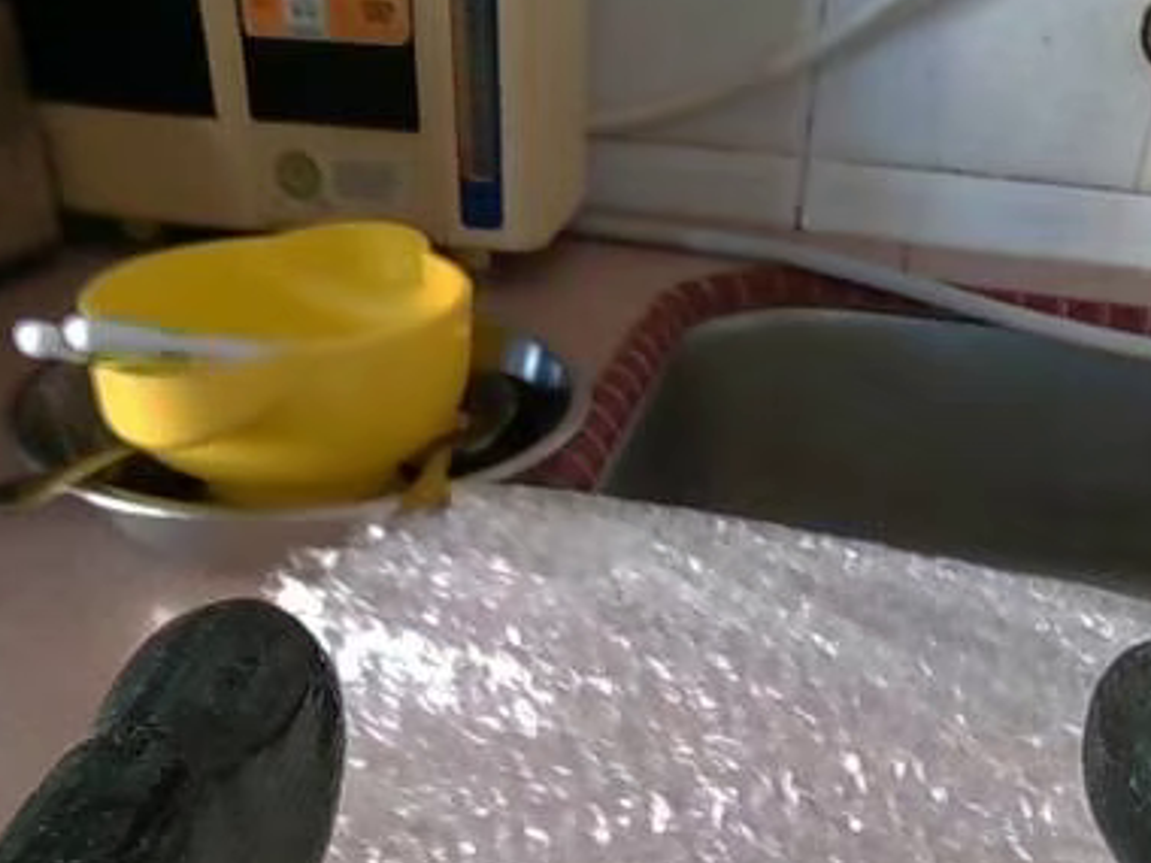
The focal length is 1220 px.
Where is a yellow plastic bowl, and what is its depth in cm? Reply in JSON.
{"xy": [313, 422], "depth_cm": 32.4}
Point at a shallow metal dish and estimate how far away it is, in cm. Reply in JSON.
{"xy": [165, 510], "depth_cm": 30.5}
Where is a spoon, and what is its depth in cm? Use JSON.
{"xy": [34, 489], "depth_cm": 31.0}
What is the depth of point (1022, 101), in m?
0.594
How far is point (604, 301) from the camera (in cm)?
53.1
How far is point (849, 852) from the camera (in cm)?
21.1
